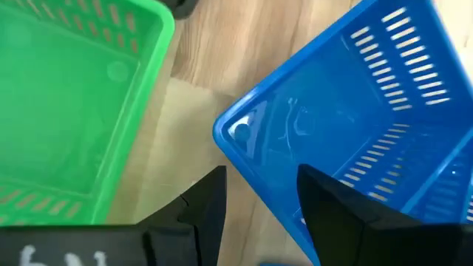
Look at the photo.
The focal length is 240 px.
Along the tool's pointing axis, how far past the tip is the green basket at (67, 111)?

Around 1.5 inches to go.

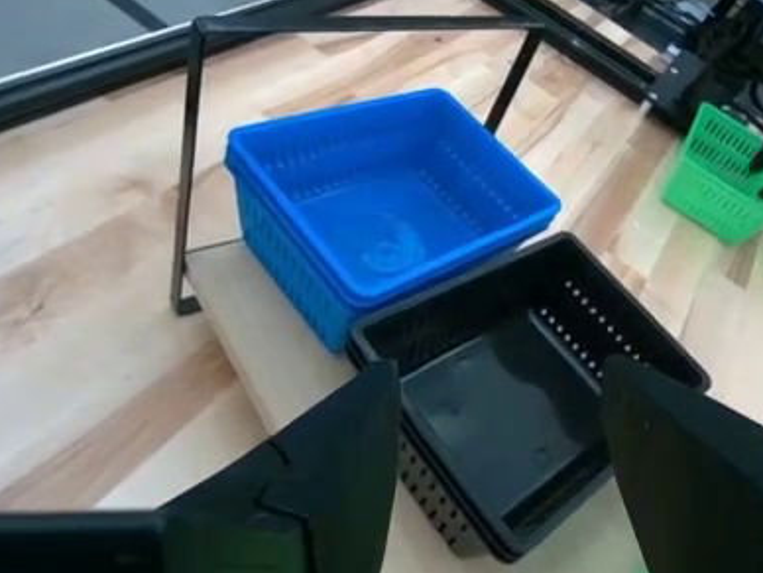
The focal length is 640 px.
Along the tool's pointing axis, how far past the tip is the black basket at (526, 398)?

Around 8.6 inches to go.

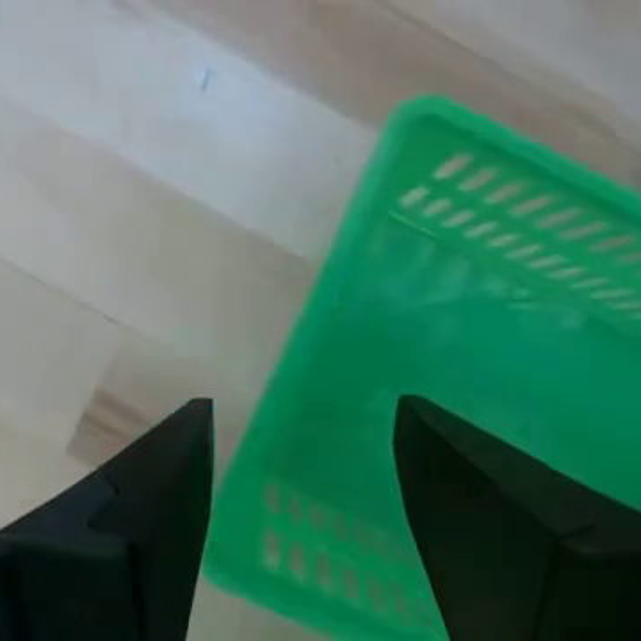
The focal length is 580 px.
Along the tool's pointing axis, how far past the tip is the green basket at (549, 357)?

Around 2.9 inches to go.

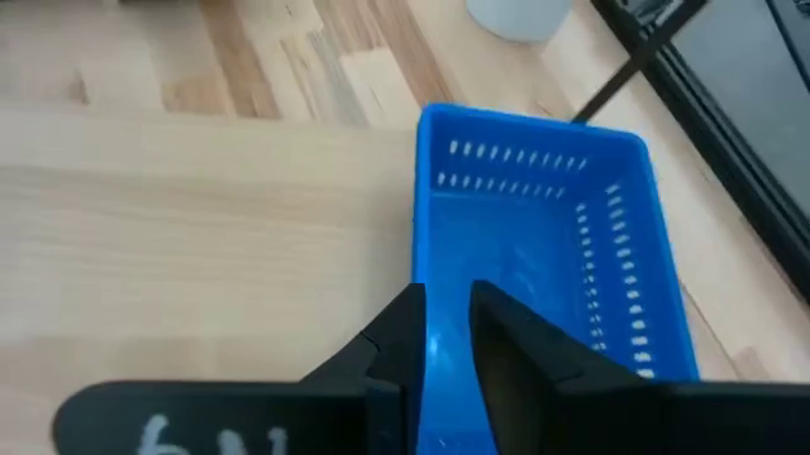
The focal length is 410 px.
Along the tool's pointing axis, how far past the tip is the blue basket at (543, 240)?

Around 5.1 inches to go.

